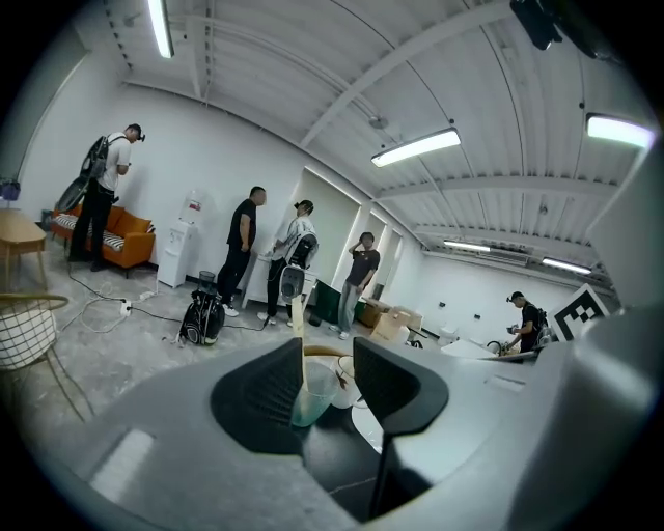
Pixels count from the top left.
1. Between the spot at x=258, y=271 and the spot at x=284, y=186, which is nearer the lens?
Options: the spot at x=284, y=186 | the spot at x=258, y=271
the spot at x=258, y=271
2. Could you estimate how far the spot at x=233, y=158 is from the camera?
Options: 1.96 m | 0.90 m
1.96 m
3. Which has more distance from the camera: the spot at x=431, y=201 or the spot at x=195, y=294?
Options: the spot at x=431, y=201 | the spot at x=195, y=294
the spot at x=431, y=201
4. Camera distance of the spot at x=193, y=205?
Options: 1.61 m | 0.75 m
1.61 m
